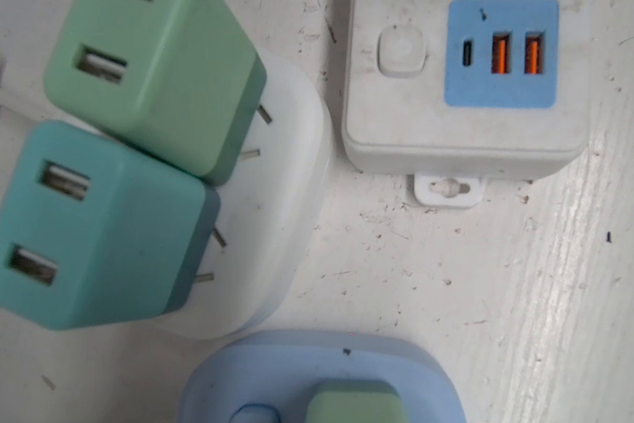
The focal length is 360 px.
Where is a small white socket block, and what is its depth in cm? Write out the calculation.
Pixel: (271, 195)
Opposite edges: (208, 338), (309, 80)
Size in pixels = sqrt((309 - 208)**2 + (338 - 80)**2) = 277 px
True size ~ 8.8 cm
Distance = focal length * true size / size in pixels = 360 * 8.8 / 277 = 11.4 cm
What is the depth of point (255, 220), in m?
0.118
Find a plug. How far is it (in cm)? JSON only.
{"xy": [155, 69], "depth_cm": 7.6}
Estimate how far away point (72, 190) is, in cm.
7.9
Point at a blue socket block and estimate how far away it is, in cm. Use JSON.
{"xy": [102, 230], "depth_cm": 7.6}
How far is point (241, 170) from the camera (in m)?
0.119
